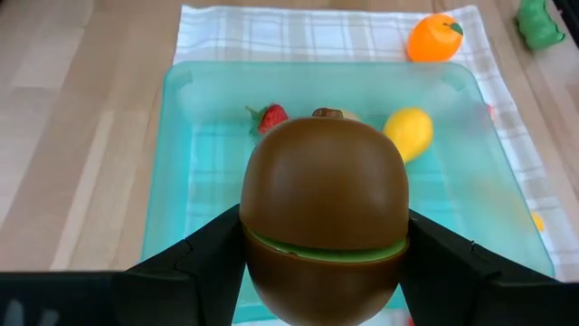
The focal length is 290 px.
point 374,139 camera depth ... 3.0in
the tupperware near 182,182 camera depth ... 9.5in
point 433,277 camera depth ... 2.9in
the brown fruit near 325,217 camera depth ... 2.8in
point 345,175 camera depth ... 2.8in
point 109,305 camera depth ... 1.5in
